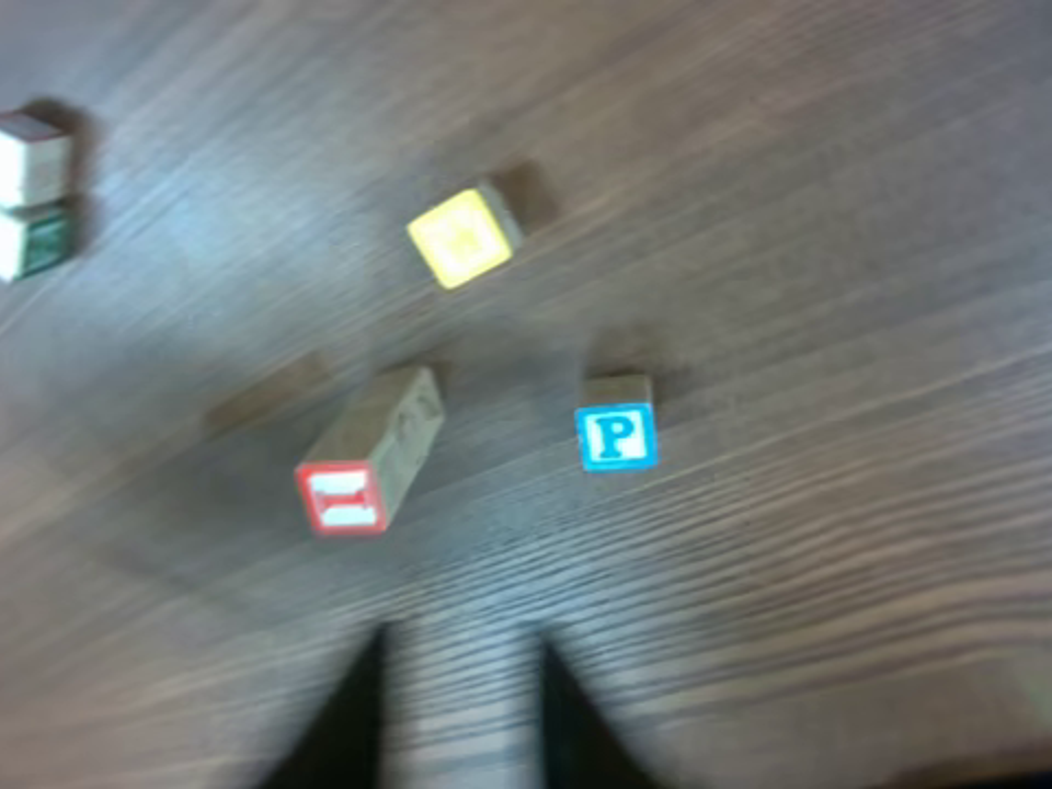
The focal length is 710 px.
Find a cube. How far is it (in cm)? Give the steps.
Position in the image: (9, 145)
Opposite edges: (13, 112), (13, 207)
Span in pixels = 207 - 112 = 95 px
True span ≈ 4.2 cm
Distance from the camera = focal length × true span / span in pixels = 710 × 4.2 / 95 = 31.4 cm
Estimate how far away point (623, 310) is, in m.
0.300
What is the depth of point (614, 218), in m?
0.285
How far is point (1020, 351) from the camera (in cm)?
27.2
